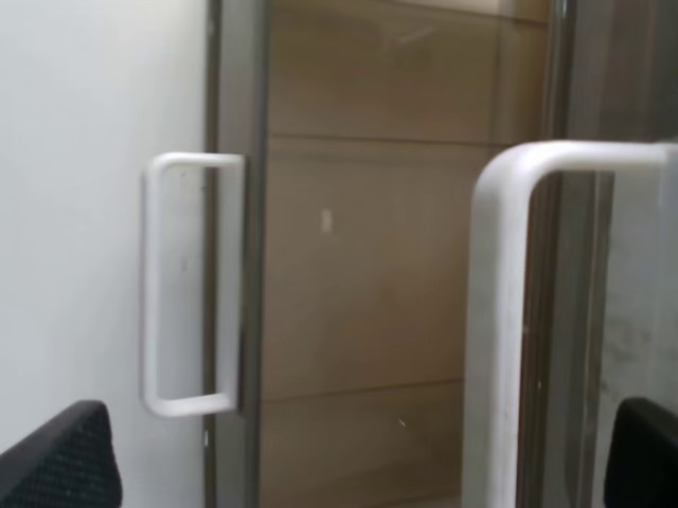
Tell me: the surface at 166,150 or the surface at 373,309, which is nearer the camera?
the surface at 166,150

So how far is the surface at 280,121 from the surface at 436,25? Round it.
10 cm

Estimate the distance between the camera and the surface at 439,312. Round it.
36 cm

